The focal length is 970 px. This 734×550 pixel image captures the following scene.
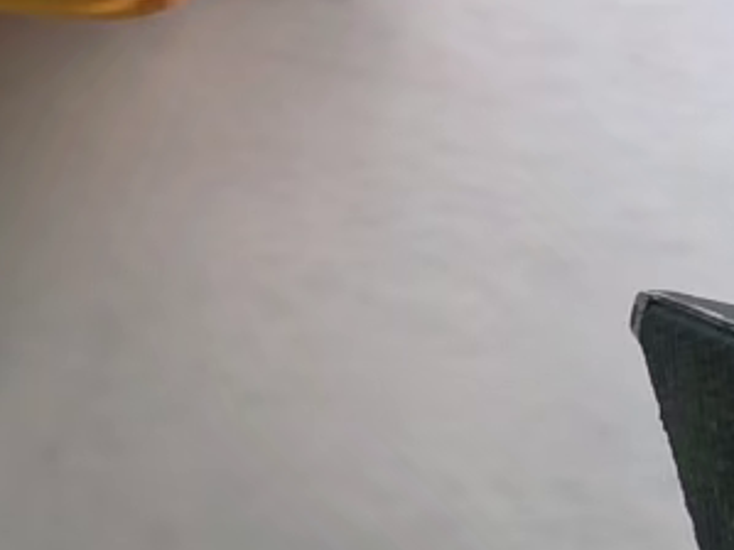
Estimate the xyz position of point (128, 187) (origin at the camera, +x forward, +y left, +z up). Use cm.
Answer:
(14.7, 3.7, 1.4)

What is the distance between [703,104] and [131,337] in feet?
0.338

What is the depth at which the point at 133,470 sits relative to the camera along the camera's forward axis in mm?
116

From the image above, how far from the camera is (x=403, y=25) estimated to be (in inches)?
7.04

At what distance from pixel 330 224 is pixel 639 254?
44 millimetres

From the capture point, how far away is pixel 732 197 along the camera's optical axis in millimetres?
156

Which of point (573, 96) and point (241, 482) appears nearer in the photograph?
point (241, 482)

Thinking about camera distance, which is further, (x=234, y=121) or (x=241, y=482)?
(x=234, y=121)

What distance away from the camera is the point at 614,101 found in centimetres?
16.9

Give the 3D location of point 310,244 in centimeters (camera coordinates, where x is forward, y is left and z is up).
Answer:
(14.3, 0.9, 0.5)

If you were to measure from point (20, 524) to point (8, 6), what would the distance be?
63 mm

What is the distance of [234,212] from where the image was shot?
14.6cm

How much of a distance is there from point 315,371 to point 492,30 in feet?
0.268

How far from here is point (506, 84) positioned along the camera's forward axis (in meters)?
0.170

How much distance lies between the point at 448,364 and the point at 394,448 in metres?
0.015

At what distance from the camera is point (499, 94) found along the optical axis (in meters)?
0.168

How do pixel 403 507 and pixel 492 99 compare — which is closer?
pixel 403 507

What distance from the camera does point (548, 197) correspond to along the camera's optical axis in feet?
0.503

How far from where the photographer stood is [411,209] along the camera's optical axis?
0.150m

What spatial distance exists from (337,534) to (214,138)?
0.228ft

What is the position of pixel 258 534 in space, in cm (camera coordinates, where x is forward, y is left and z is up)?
(11.3, 1.3, -3.0)
